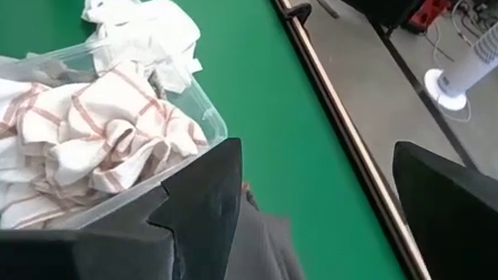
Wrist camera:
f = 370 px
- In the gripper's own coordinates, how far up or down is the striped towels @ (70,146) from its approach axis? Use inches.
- down: 4.7 in
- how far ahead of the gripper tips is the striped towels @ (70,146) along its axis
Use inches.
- 8.5 in
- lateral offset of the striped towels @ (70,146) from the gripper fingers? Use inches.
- left: 8.8 in
